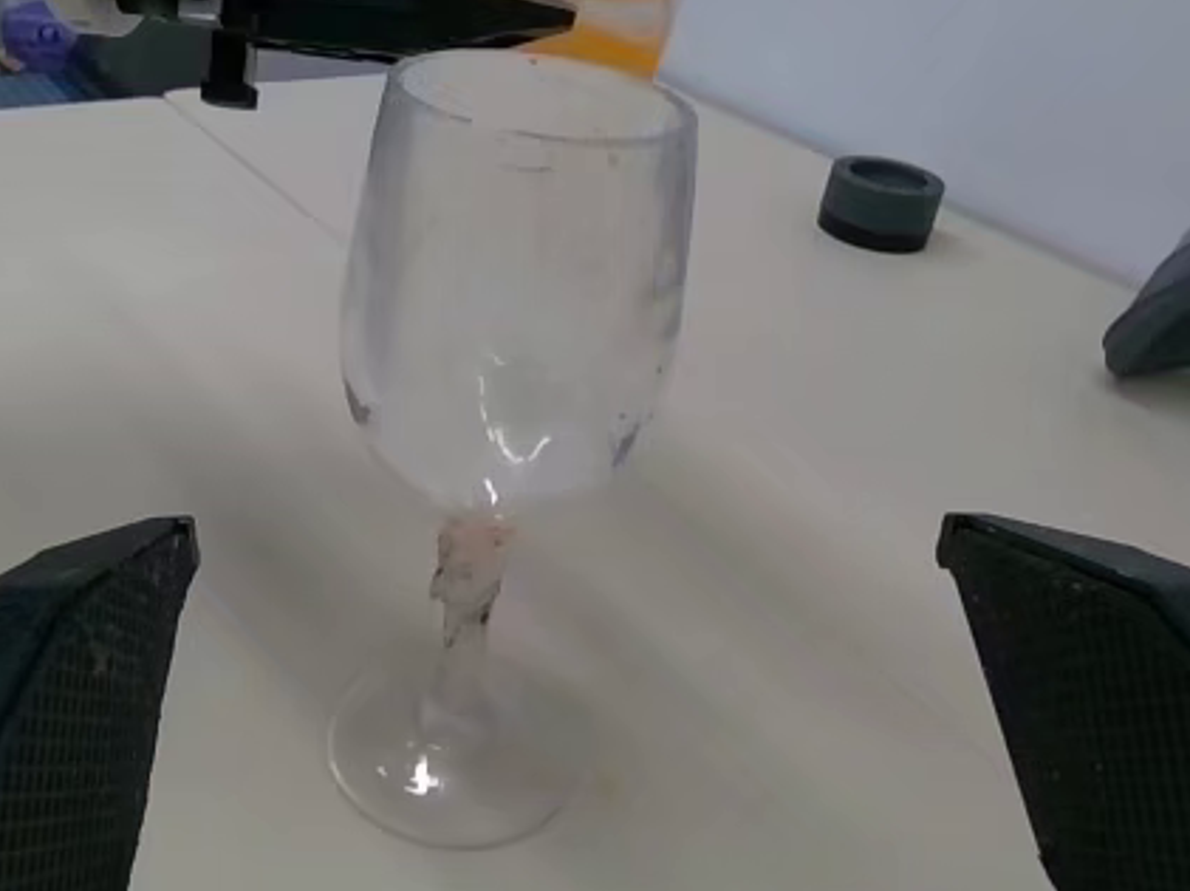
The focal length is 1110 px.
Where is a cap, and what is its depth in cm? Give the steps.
Location: (883, 202)
Opposite edges: (826, 186), (933, 222)
Apparent size = √((933 − 826)² + (222 − 186)²) = 113 px
Physical size ≈ 6.5 cm
Depth = focal length × physical size ÷ apparent size = 1110 × 6.5 ÷ 113 = 63.8 cm
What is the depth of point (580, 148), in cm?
19.8
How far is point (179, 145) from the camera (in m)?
0.680
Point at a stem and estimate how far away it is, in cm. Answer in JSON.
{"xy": [476, 544], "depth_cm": 26.7}
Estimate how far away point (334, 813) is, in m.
0.277
